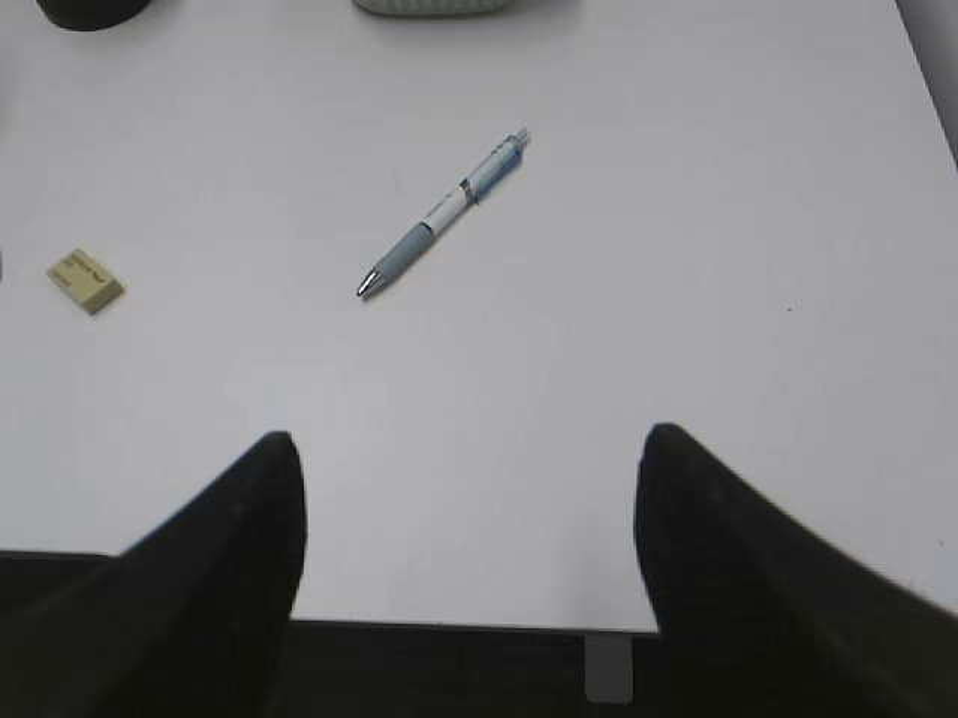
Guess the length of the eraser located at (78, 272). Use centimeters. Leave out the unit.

3.3

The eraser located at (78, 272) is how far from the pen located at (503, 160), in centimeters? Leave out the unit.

23.2

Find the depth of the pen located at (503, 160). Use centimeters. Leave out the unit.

41.5

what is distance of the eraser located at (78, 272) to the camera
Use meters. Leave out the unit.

0.379

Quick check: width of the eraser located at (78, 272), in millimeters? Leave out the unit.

21

